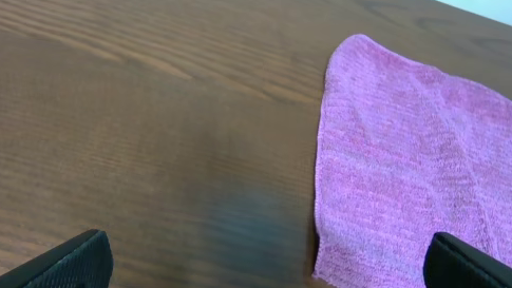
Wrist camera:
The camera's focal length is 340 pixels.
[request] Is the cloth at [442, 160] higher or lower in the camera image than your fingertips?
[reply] higher
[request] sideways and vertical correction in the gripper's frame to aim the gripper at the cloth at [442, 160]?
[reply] right: 17 cm / down: 10 cm
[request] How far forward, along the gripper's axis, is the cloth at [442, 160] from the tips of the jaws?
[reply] 21 cm
